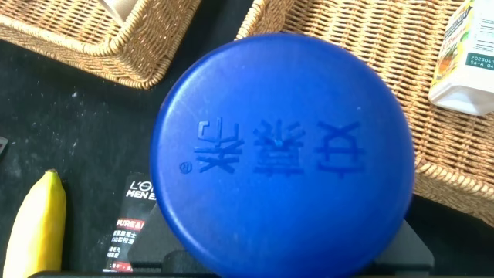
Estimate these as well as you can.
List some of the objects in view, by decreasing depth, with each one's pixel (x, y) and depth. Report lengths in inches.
- wicker basket: [400, 39], 8.6 in
- wicker basket: [137, 52], 8.4 in
- yellow banana: [35, 245], 7.9 in
- white carton: [463, 79], 6.5 in

